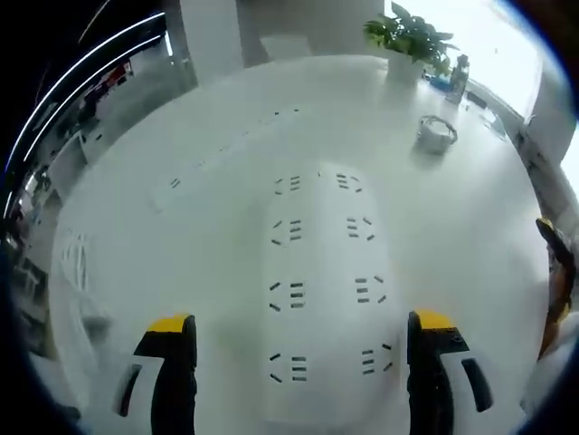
Query: Please tell me the depth of the spot at (437,247) as seen from the camera.
[A] 32.7 cm [B] 15.3 cm [C] 3.4 cm [D] 7.2 cm
Result: B
Query: How far off is the spot at (268,81) from whoever took this picture?
[A] 28.9 cm [B] 42.6 cm
Result: B
Query: distance camera the spot at (352,75)
[A] 26.4 cm [B] 46.0 cm [C] 80.2 cm [D] 15.1 cm
Result: B
Query: Let me check the distance from the spot at (437,247) to the spot at (352,75).
[A] 12.3 cm [B] 20.9 cm [C] 35.3 cm [D] 59.9 cm
Result: D
Query: How much further from the lens than the spot at (178,178) is the spot at (161,121)?
[A] 64.4 cm [B] 23.1 cm [C] 38.6 cm [D] 13.9 cm
Result: D
Query: How far away from the viewer does the spot at (290,354) sit?
[A] 9.2 cm [B] 5.3 cm [C] 3.0 cm [D] 15.9 cm
Result: A
